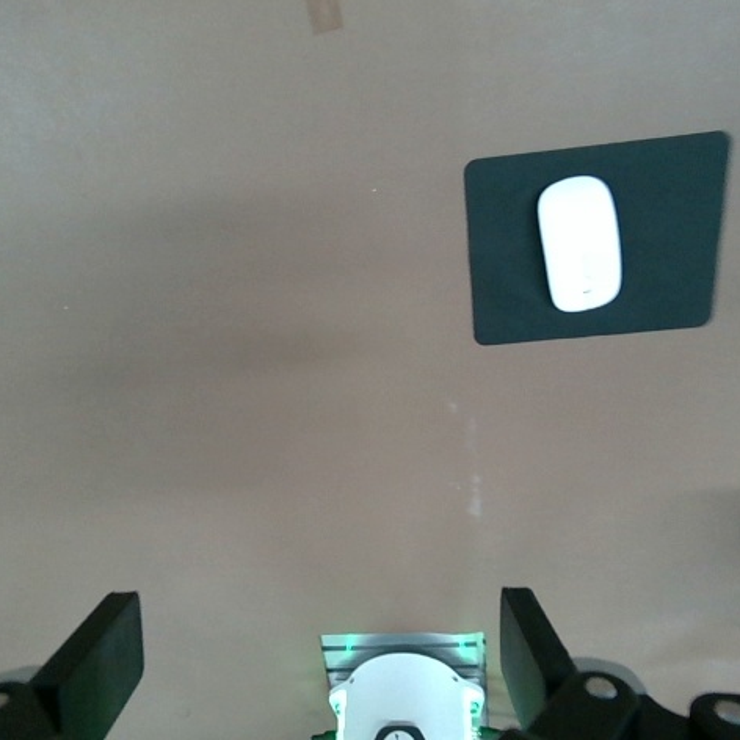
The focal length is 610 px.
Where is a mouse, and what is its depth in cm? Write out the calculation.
Location: (579, 243)
Endpoints: (570, 177), (590, 307)
Apparent size = √((590 − 570)² + (307 − 177)²) = 132 px
Actual size ≈ 11.0 cm
Distance = focal length × actual size ÷ apparent size = 610 × 11.0 ÷ 132 = 50.8 cm
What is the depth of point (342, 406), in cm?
59.2
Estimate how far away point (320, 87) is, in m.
0.471
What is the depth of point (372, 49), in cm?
45.7
